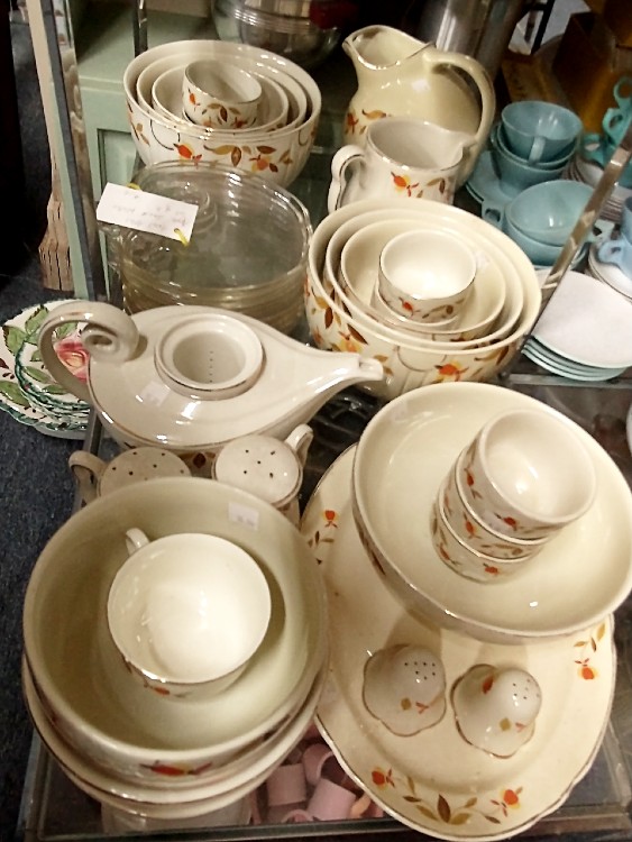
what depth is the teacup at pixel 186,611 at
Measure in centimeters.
Approx. 84.5 centimetres

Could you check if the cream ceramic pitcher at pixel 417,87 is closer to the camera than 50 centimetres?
Nope

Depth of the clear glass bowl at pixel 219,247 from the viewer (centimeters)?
Approx. 112.6 centimetres

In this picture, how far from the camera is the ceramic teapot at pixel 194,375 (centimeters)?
Approx. 97.6 centimetres

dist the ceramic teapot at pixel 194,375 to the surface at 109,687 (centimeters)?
Approx. 27.8 centimetres

